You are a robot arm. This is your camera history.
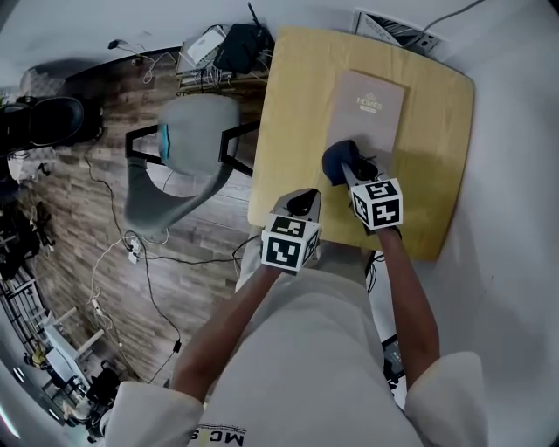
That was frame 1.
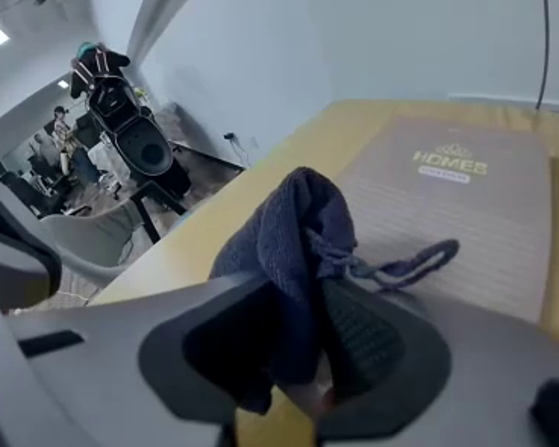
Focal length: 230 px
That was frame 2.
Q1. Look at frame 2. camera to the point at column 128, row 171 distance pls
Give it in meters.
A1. 1.92 metres

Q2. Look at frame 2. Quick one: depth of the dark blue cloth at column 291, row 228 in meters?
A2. 0.11 metres

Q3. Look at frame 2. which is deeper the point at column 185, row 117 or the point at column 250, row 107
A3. The point at column 185, row 117

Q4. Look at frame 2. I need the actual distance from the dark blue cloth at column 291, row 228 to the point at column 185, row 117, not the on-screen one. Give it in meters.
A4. 2.56 metres

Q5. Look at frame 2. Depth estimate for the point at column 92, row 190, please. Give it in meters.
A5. 3.74 metres

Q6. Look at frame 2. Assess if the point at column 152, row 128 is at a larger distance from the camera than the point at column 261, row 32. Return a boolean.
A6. True

